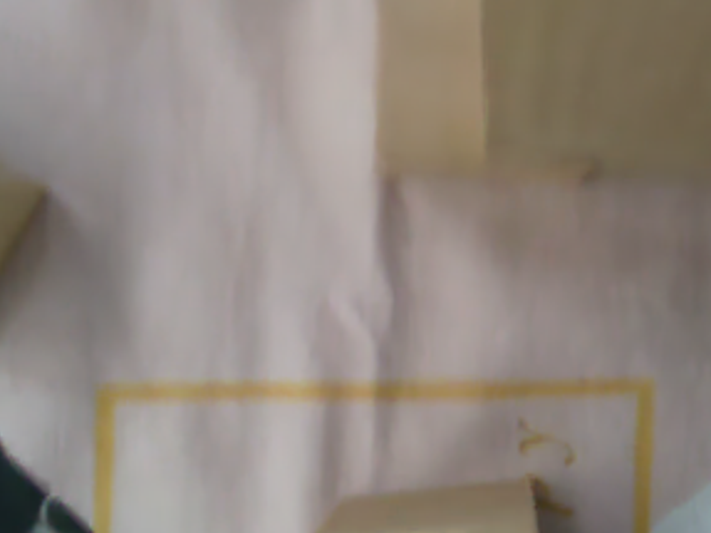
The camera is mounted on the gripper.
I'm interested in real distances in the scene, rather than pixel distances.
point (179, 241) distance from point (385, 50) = 10.2 centimetres
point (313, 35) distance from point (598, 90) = 14.6 centimetres
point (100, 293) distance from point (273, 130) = 7.4 centimetres
